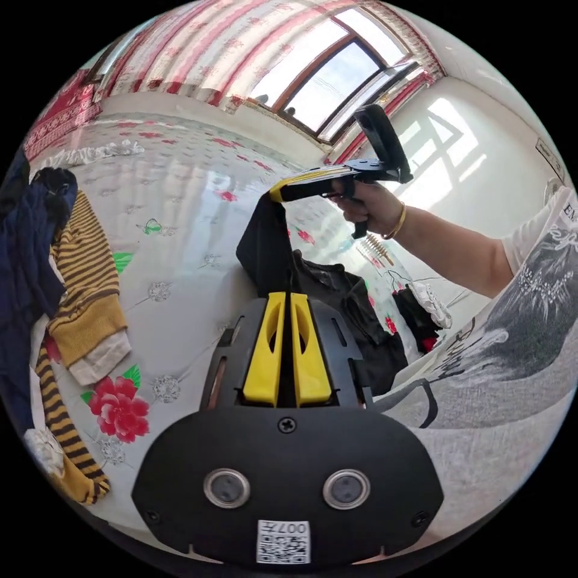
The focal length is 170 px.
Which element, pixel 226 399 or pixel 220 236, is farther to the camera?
pixel 220 236

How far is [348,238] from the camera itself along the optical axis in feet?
3.24

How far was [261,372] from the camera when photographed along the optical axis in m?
0.07

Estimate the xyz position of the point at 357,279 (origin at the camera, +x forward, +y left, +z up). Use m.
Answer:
(0.616, -0.253, 0.055)

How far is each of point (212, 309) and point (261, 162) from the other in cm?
124.3

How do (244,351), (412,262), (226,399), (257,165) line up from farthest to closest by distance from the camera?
(412,262), (257,165), (244,351), (226,399)

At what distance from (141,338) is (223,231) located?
0.31m

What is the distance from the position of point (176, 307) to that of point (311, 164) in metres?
2.21

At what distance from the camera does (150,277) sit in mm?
221

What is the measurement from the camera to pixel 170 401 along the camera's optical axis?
152 mm

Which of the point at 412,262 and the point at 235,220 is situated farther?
the point at 412,262

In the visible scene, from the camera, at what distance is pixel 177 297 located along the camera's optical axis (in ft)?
0.77

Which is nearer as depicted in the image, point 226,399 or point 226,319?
point 226,399

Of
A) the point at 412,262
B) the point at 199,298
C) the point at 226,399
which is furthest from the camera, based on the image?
the point at 412,262

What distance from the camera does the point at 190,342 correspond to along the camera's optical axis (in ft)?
0.69

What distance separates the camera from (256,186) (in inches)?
26.82

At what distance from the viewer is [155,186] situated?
32.9 cm

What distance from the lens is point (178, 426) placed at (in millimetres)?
41

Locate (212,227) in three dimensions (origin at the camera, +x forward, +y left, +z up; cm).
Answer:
(37.1, 19.0, 16.1)

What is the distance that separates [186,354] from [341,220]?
1301 millimetres

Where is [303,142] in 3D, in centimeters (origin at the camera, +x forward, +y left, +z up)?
(141.8, -14.2, 165.1)

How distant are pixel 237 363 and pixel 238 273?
28.7 centimetres

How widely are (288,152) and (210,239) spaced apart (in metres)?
1.87
